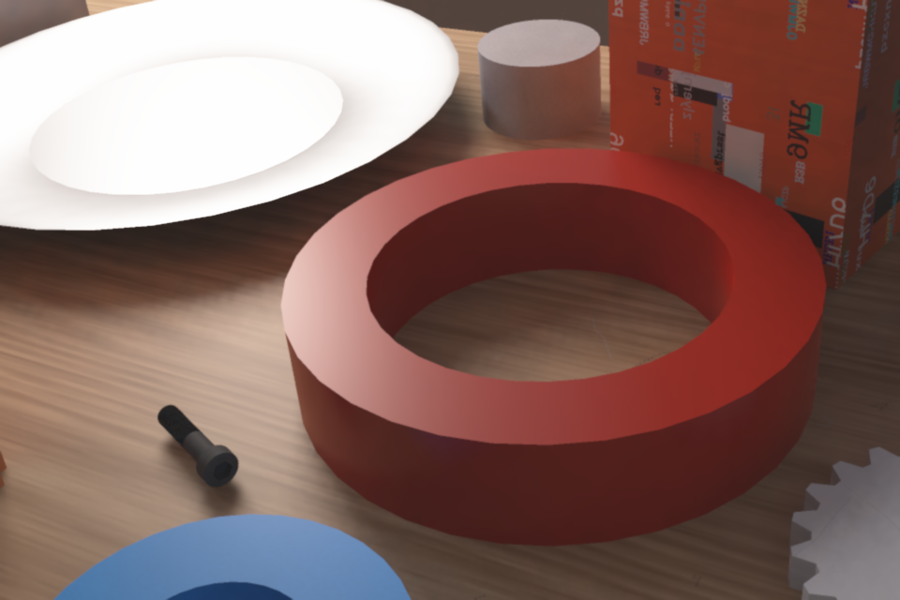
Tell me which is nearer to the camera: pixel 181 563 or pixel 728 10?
pixel 181 563

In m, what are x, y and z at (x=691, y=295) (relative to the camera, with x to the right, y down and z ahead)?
(0.055, -0.001, 0.279)

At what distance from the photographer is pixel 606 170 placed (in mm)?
288

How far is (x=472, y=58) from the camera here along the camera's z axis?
41.3 cm

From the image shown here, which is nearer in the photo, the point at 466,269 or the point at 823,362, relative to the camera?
the point at 823,362

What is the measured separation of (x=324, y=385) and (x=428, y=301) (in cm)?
6.7

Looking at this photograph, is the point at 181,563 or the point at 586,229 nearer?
the point at 181,563

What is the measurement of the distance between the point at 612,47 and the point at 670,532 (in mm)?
124

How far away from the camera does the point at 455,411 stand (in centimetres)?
21.7

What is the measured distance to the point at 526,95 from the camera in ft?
1.150

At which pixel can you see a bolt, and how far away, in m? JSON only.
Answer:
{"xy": [200, 447], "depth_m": 0.243}

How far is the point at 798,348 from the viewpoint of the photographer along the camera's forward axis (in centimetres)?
22.4

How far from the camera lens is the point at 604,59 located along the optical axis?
0.403m

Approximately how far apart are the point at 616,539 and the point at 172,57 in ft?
0.889

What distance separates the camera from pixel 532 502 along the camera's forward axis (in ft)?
0.707

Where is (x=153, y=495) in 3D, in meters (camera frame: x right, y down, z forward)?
(-0.059, 0.039, 0.242)

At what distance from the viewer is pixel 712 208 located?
0.269m

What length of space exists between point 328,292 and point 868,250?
0.128 m
